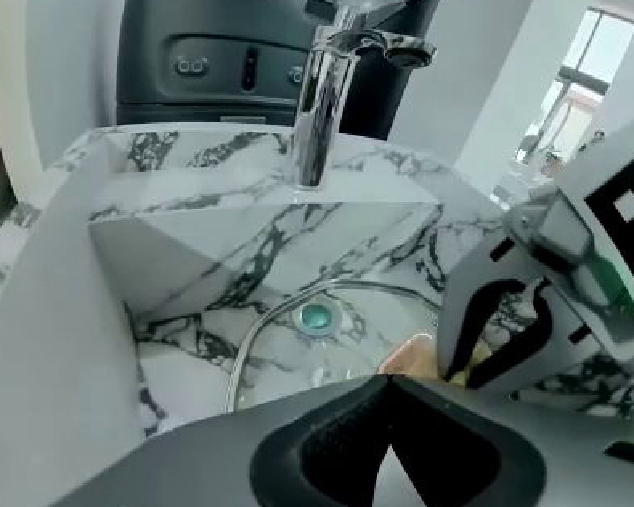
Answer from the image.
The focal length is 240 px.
Prompt: From this vantage point, how far off is the point at (x=418, y=190)?
A: 32 cm
B: 18 cm
Response: A

Prompt: distance camera the point at (x=565, y=368)
A: 8 cm
B: 12 cm
Response: A

Prompt: How far off is the chrome faucet at (x=333, y=74) from whoever took this picture?
A: 37 cm
B: 18 cm
Response: B

Prompt: Pick the nearer of the point at (x=408, y=296) and the point at (x=318, y=348).
A: the point at (x=408, y=296)
B: the point at (x=318, y=348)
Response: B

Prompt: Compared with the point at (x=398, y=381), is the point at (x=243, y=100) closer to the camera?
A: Yes
B: No
Response: B

Prompt: Is the camera more than 200 cm away from the point at (x=580, y=122)?
A: No
B: Yes
Response: B

Prompt: Work out how far the chrome faucet at (x=333, y=74) is from the point at (x=408, y=296).
A: 19 cm
B: 30 cm
Response: B

